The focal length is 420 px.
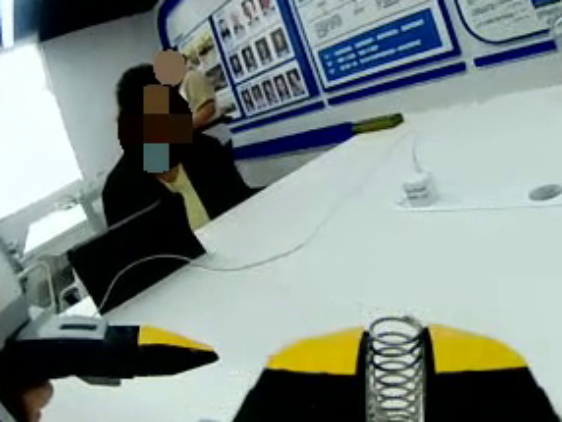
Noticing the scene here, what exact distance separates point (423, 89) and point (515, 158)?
81.49 inches

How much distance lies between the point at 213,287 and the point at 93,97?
4.579 m

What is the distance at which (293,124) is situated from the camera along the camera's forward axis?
3.553 metres

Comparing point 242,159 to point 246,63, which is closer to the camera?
point 246,63

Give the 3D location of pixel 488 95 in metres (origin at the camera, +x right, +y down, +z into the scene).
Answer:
(1.181, -0.656, 2.087)

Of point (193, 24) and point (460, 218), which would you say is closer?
point (460, 218)

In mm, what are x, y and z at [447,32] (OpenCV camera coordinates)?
(928, -1025, 2067)

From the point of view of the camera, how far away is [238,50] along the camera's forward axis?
11.861 feet

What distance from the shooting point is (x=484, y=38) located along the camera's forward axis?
1.915 metres

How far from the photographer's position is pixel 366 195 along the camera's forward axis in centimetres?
67.2

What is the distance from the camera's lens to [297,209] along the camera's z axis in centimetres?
75.7

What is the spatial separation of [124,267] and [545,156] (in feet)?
2.237

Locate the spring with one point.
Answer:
(392, 381)

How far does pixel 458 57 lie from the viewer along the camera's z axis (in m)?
2.104

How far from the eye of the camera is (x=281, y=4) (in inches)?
115.74

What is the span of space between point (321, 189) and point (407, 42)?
6.293 feet

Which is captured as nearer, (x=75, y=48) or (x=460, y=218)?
(x=460, y=218)

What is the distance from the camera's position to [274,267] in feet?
1.835
